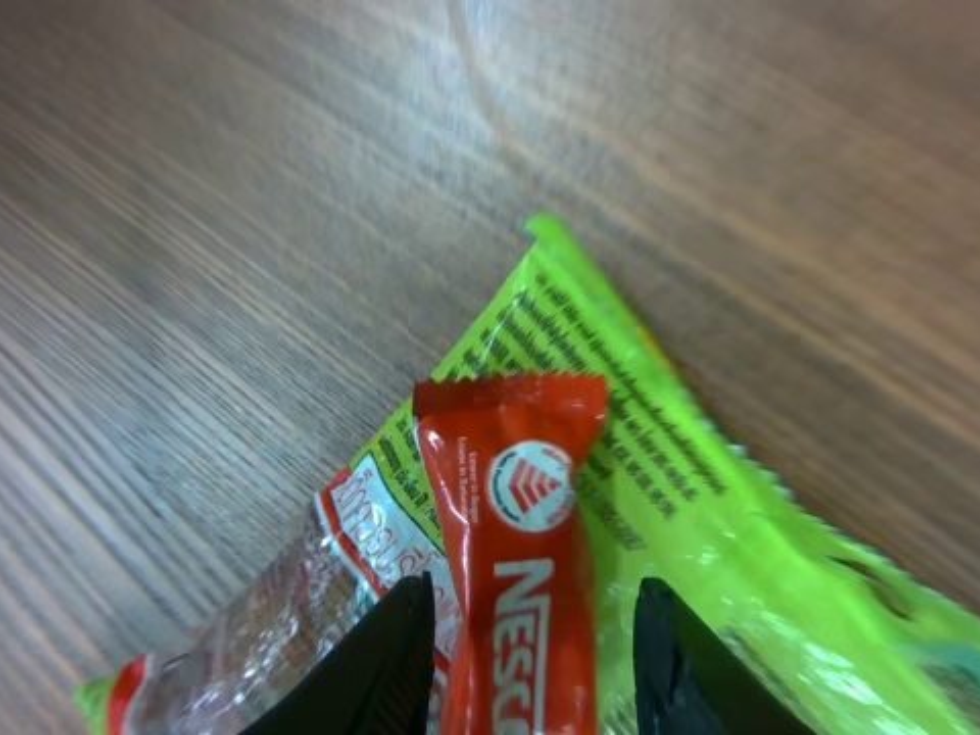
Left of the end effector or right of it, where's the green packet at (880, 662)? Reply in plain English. Pretty sure it's right.
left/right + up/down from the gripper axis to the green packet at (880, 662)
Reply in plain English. It's 60 millimeters right and 22 millimeters down in the gripper's frame.
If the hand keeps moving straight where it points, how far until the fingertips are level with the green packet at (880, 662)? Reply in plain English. 10 millimeters from the fingertips.
